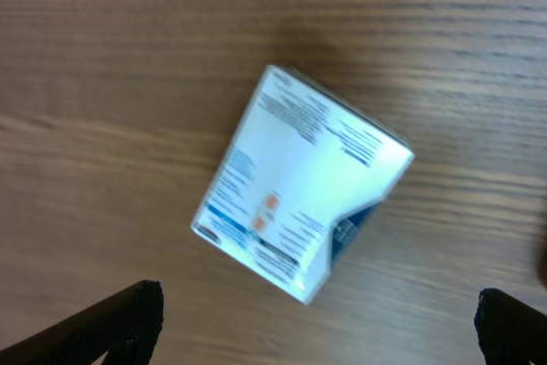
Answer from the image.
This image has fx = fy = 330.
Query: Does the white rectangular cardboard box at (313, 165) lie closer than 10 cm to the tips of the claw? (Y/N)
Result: Y
